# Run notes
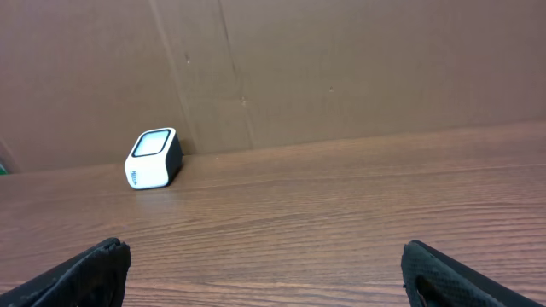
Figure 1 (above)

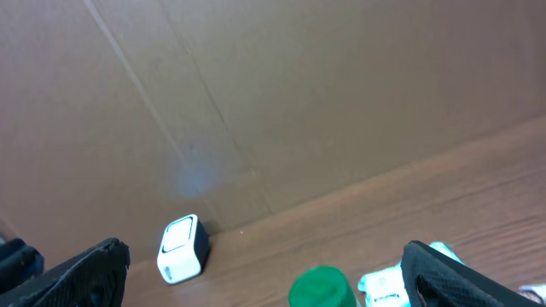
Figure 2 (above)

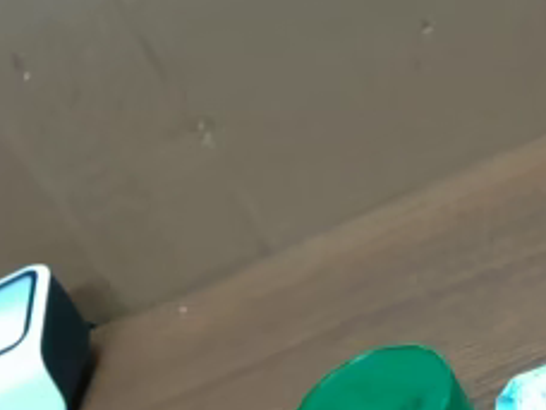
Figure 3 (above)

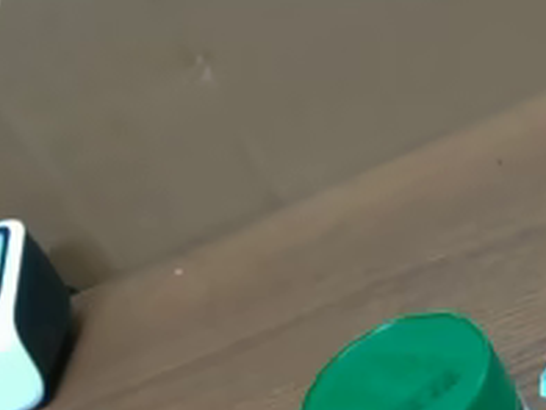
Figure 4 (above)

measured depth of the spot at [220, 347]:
53.8 centimeters
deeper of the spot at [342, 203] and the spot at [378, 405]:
The spot at [342, 203]
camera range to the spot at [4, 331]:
57.4 centimeters
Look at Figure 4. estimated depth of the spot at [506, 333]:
40.9 centimeters
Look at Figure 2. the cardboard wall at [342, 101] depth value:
57.7 centimeters
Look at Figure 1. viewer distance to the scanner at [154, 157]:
55.4 centimeters
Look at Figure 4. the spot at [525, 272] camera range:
44.0 centimeters
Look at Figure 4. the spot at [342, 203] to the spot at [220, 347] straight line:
14.4 centimeters
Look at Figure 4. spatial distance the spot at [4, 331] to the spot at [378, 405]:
36.1 centimeters
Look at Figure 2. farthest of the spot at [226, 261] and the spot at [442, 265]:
The spot at [226, 261]
